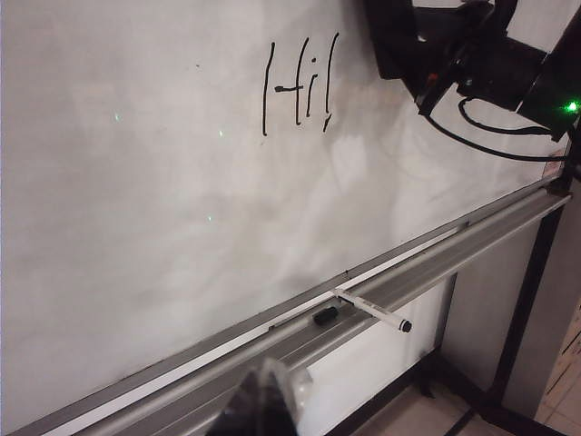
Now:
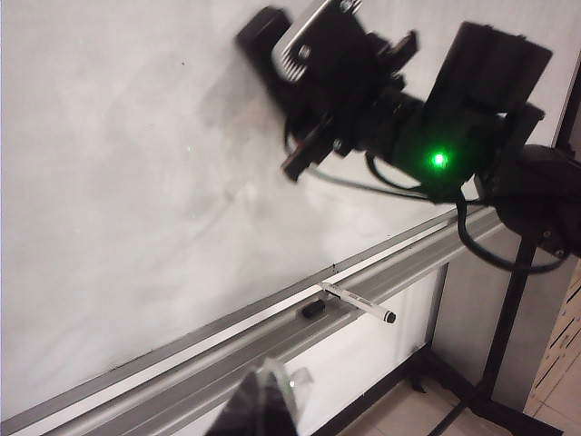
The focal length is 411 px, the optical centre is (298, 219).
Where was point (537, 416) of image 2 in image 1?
[548, 423]
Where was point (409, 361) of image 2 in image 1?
[418, 366]
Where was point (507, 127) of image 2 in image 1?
moved
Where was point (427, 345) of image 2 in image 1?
[435, 350]
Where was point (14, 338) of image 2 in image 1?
[27, 347]
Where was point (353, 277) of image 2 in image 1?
[366, 283]
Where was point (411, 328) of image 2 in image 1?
[420, 333]
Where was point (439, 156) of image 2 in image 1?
moved
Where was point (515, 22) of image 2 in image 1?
[531, 24]
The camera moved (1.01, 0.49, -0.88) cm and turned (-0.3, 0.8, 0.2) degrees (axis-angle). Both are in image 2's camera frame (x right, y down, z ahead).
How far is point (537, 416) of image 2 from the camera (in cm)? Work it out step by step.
In image 1: (548, 423)
Lens distortion: small
With the camera's turn undone = (548, 423) rotated by (0.3, -0.8, -0.2) degrees = (540, 418)
Disparity in x = 540 - 537 = 3 px, too small to triangulate
Depth by eye ≈ 170.6 cm
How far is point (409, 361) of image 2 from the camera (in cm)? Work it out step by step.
In image 1: (418, 366)
Lens distortion: small
With the camera's turn undone = (418, 366) rotated by (0.3, -0.8, -0.2) degrees = (412, 363)
Disparity in x = 412 - 409 = 3 px, too small to triangulate
Depth by eye ≈ 182.7 cm
